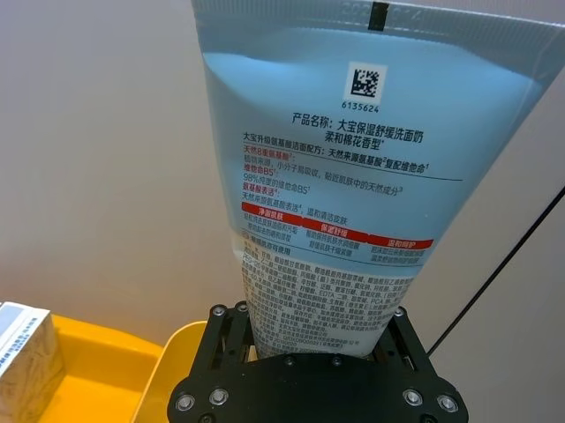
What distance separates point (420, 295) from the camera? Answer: 11.0 inches
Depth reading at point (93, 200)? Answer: 10.5 inches
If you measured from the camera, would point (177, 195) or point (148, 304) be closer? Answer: Point (177, 195)
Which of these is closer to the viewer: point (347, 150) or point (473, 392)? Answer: Point (347, 150)
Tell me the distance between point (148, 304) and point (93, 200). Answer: 4.5 inches
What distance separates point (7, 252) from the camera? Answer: 12.2 inches
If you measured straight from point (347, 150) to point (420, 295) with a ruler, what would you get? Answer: 9.4 inches
